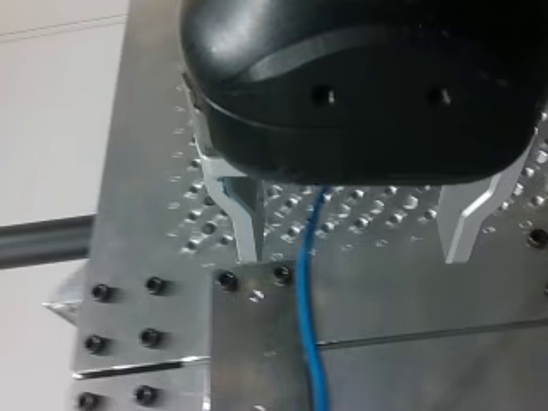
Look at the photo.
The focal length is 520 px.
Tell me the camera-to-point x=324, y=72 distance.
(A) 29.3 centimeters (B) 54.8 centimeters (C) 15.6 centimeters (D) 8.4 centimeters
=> D
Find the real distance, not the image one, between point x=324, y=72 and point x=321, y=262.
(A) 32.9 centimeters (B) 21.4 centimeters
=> B
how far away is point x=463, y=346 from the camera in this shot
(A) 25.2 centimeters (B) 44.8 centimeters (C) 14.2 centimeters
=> A
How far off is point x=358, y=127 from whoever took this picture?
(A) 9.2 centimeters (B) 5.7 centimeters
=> A
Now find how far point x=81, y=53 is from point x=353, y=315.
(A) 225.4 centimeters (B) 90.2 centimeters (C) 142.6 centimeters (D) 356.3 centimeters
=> C
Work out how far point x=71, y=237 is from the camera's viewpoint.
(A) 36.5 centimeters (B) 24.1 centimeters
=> A
